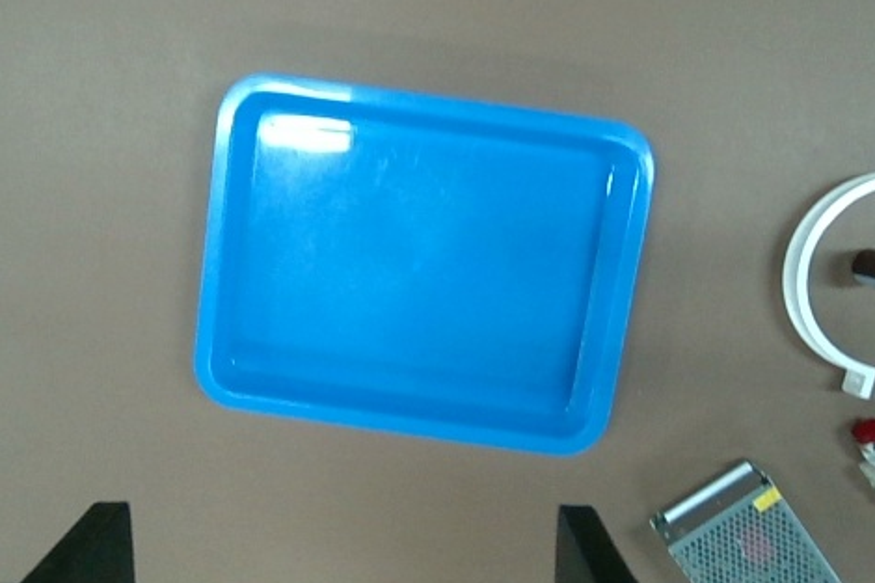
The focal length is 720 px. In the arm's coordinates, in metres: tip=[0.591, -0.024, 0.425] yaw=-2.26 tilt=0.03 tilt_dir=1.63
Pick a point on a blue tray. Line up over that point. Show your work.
Blue tray: pixel (417, 269)
Where the gripper would land: (390, 290)
Gap right in the image ≈ 0.023 m
Gap up in the image ≈ 0.018 m
Image right, in the arm's axes = (cos(yaw), sin(yaw)) = (cos(-2.26), sin(-2.26)) = (-0.636, -0.772)
Image up, in the arm's axes = (-sin(yaw), cos(yaw)) = (0.772, -0.636)
Move = gap right × image right + gap up × image up = 0.023 × (-0.636, -0.772) + 0.018 × (0.772, -0.636) = (-0.001, -0.029) m
New position = tip + move = (0.591, -0.024) + (-0.001, -0.029) = (0.590, -0.053) m
Distance to move = √((-0.001)² + (-0.029)²) = 0.029 m
Lined up before the move (within 0.02 m)? 0.029 ≥ 0.02, so no
